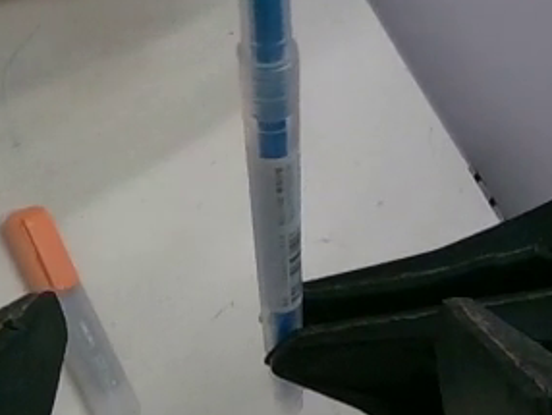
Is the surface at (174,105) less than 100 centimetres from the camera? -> yep
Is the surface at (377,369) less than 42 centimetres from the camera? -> yep
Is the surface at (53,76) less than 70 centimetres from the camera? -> yep
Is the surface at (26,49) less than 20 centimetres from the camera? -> nope
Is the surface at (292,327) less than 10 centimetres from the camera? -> nope
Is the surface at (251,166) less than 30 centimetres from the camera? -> yep
